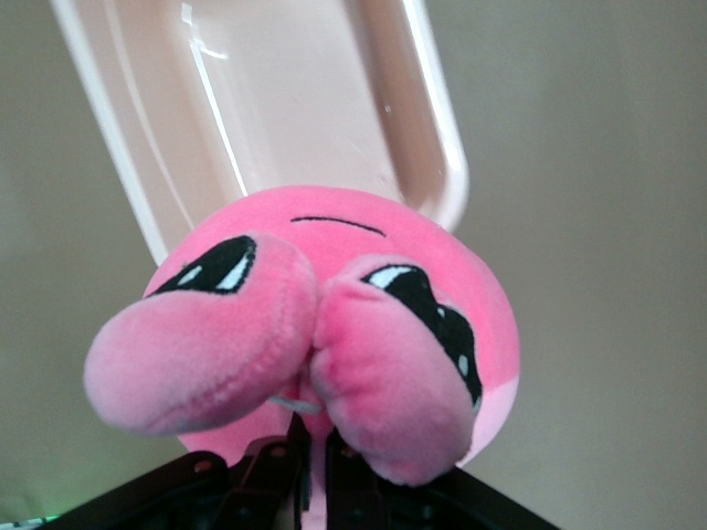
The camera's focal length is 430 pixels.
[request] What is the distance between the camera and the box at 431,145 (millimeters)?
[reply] 304 mm
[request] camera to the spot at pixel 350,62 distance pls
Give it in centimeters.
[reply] 41.4 cm
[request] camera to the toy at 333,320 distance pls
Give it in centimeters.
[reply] 10.4 cm
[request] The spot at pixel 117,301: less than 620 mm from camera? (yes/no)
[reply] yes
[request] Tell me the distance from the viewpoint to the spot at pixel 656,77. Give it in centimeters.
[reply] 39.6 cm
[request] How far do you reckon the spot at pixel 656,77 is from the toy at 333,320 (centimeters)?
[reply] 45.1 cm
